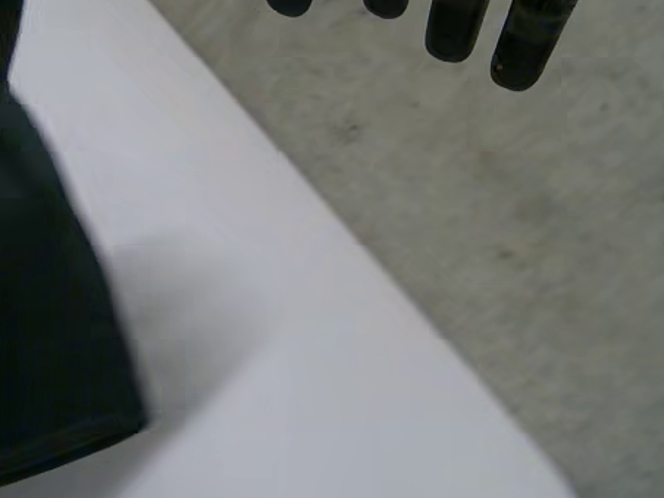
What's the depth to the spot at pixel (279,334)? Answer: 38.3 centimeters, roughly.
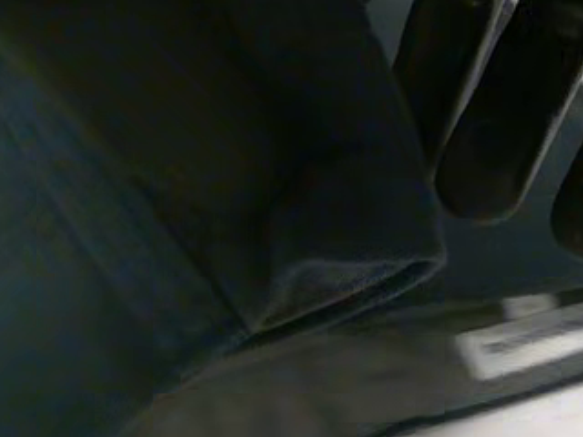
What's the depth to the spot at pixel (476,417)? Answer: 21.8 centimeters, roughly.
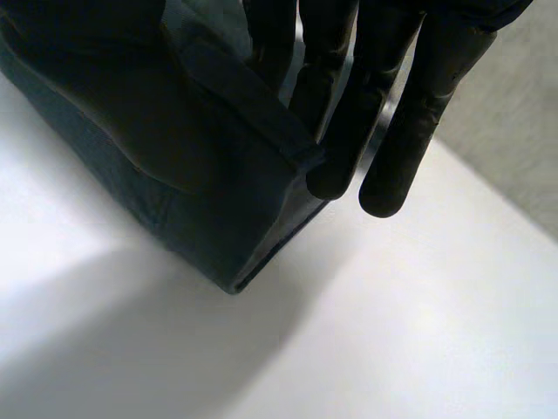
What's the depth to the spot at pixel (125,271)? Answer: 16.0 centimeters, roughly.
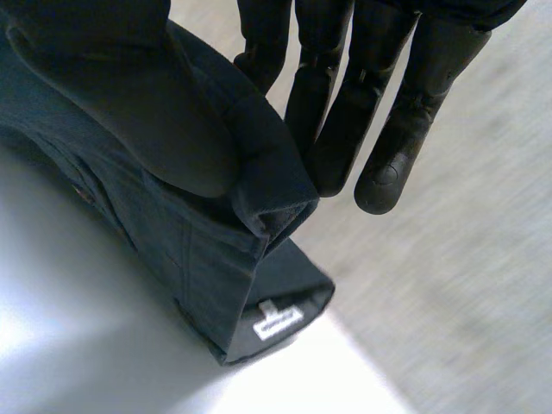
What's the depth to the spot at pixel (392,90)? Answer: 55.9 centimeters, roughly.
